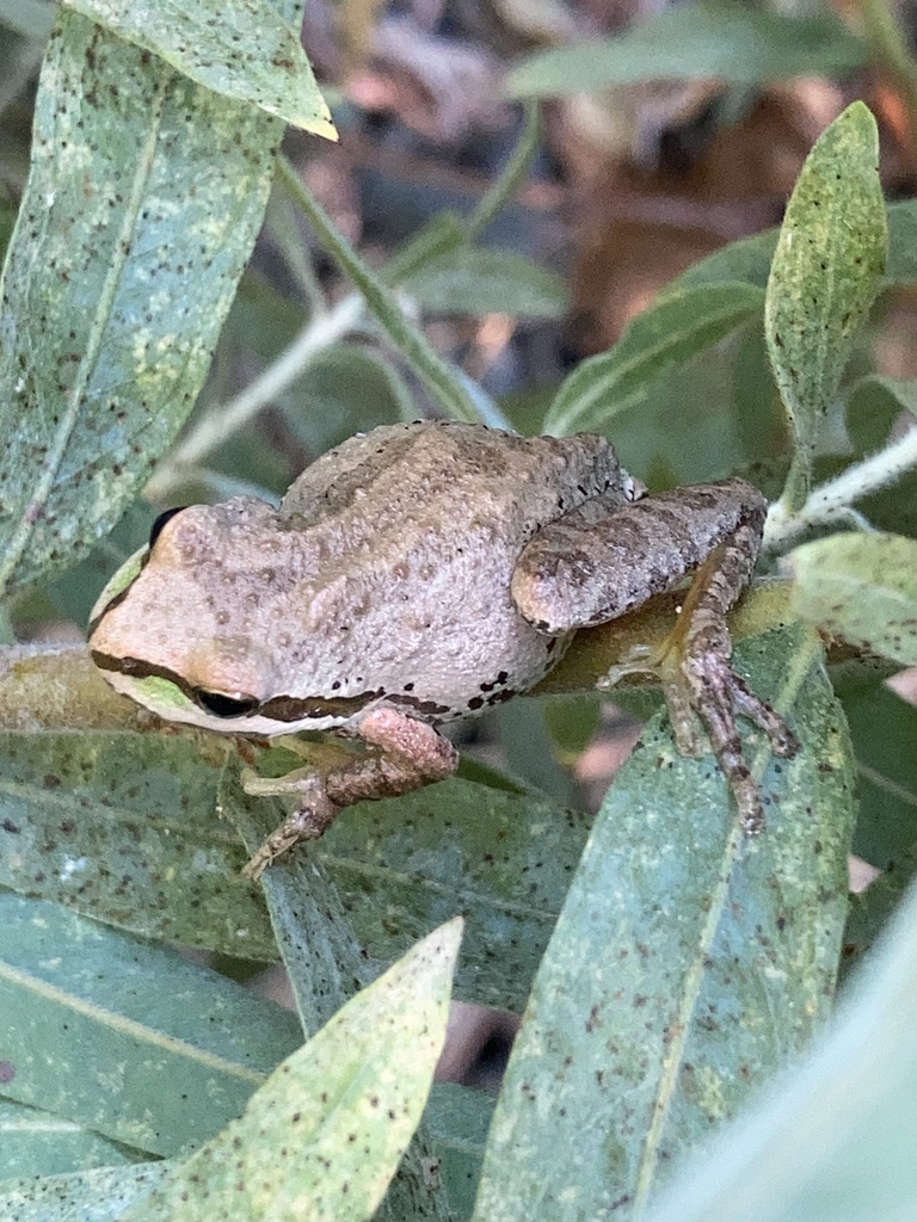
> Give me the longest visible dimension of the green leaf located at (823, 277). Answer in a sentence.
At full length, the green leaf located at (823, 277) measures close to 2.3 cm.
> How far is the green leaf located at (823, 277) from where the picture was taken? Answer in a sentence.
Looking through the camera, the green leaf located at (823, 277) is about 9.8 cm away.
